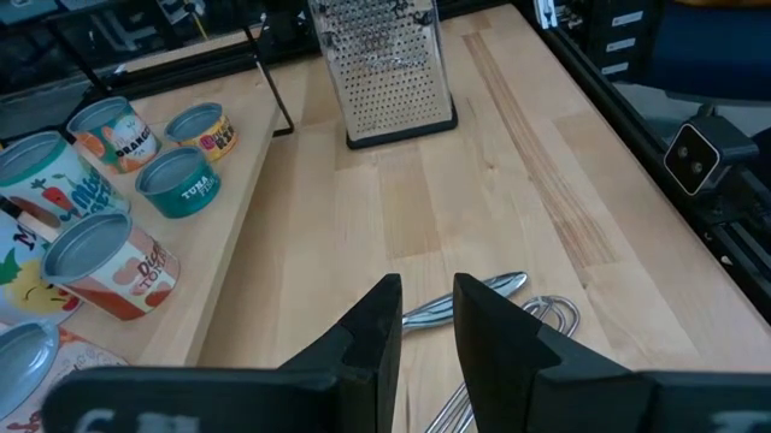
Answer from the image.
Input: Making a two-panel strip of the tomato can @ (109, 264) and the metal grater arranged as they are in the photo, which panel goes on the left, the tomato can @ (109, 264) or the metal grater?
Output: the tomato can
Input: Suppose the frame were flipped horizontally; would the metal grater then be rightward of the tomato can @ (109, 264)?
Output: no
